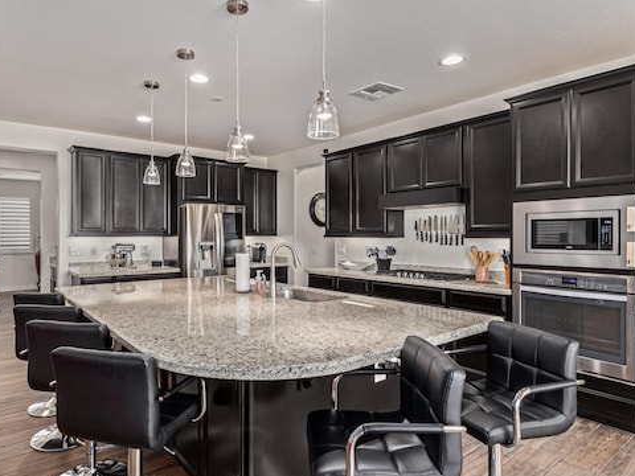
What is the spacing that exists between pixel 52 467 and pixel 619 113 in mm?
4225

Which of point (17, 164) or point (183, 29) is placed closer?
point (183, 29)

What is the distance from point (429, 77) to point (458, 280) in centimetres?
188

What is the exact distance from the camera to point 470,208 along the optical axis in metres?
4.07

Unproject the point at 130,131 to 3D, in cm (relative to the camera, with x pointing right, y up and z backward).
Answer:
(-245, 139, -516)

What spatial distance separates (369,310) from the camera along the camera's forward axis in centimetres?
241

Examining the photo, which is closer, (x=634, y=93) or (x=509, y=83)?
(x=634, y=93)

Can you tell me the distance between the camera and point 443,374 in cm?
129

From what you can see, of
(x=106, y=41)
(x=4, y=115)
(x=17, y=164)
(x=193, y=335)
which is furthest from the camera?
(x=17, y=164)

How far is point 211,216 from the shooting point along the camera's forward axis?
5.54m

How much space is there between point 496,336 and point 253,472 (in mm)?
1233

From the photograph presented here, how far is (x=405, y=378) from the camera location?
1.59 m

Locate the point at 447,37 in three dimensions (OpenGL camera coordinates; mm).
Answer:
(880, 1371, -2907)

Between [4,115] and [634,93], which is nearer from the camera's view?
[634,93]

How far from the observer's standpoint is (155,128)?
16.6ft

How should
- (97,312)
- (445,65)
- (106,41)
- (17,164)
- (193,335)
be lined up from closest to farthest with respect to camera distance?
(193,335) → (97,312) → (106,41) → (445,65) → (17,164)

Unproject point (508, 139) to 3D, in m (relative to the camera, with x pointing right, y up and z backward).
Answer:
(1.66, 0.86, -3.77)

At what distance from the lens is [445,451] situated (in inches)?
50.3

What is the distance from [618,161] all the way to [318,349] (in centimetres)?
264

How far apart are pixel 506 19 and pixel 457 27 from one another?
280mm

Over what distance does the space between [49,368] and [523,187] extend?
3.47 metres

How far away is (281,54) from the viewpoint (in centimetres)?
304

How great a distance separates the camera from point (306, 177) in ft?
22.0
